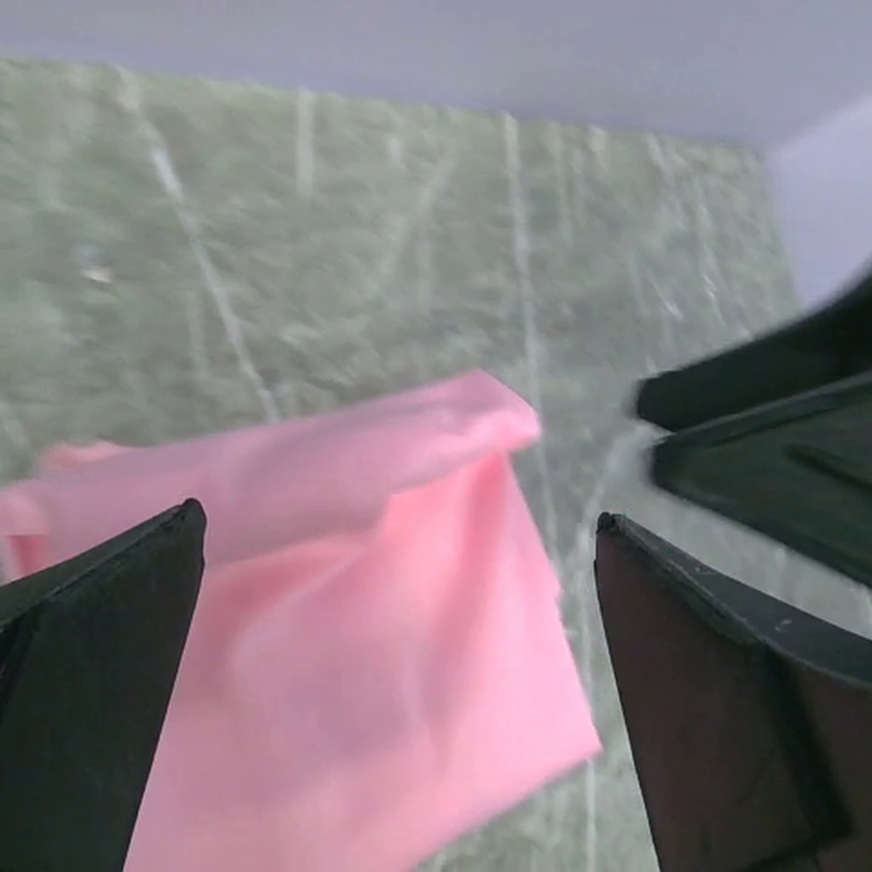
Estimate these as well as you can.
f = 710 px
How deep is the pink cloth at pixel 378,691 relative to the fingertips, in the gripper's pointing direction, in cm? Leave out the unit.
2.1
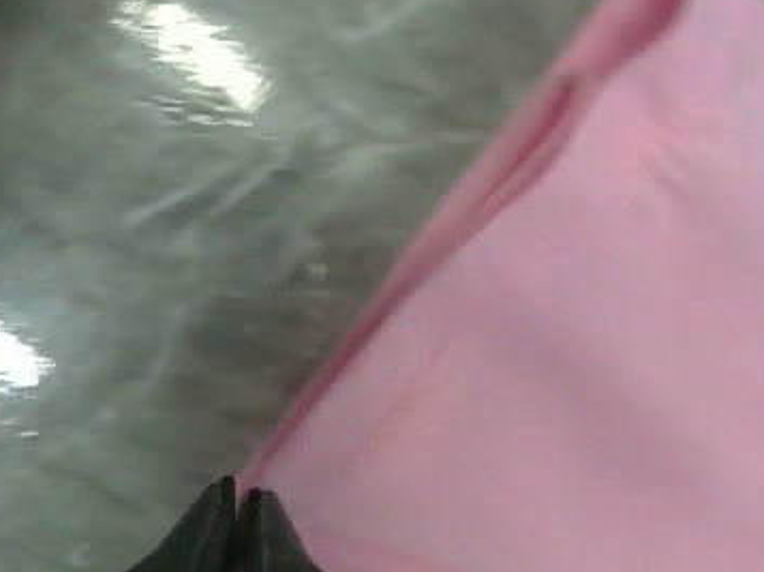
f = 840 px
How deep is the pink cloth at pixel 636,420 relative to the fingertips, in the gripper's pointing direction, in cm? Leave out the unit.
3.2
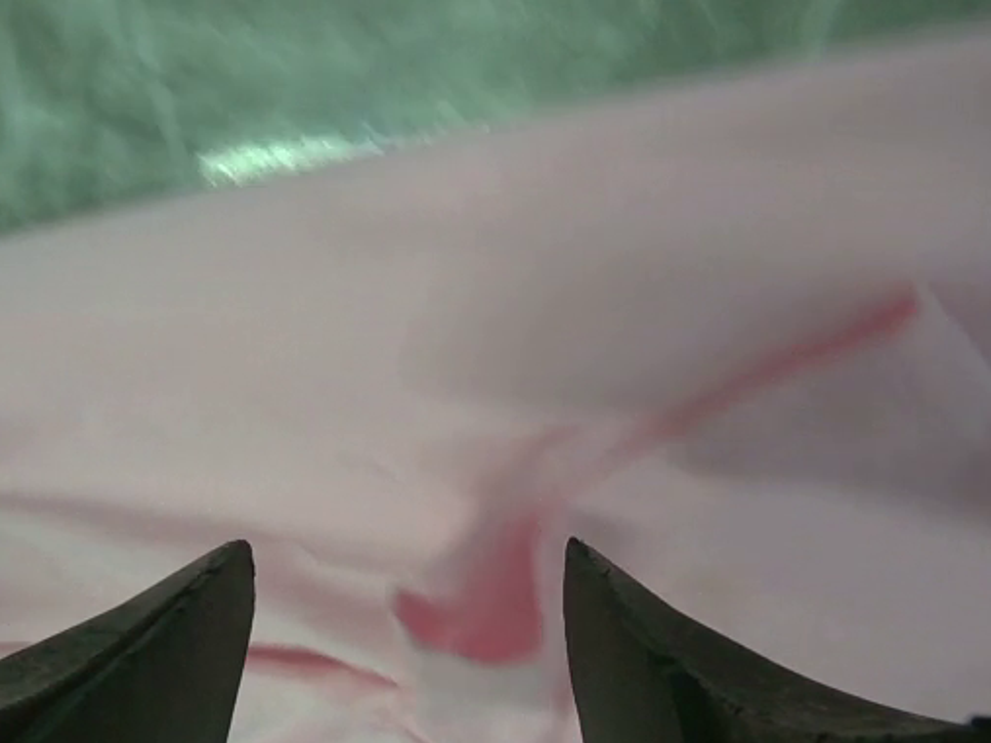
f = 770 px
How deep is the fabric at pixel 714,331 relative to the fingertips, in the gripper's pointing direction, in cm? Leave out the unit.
5.1
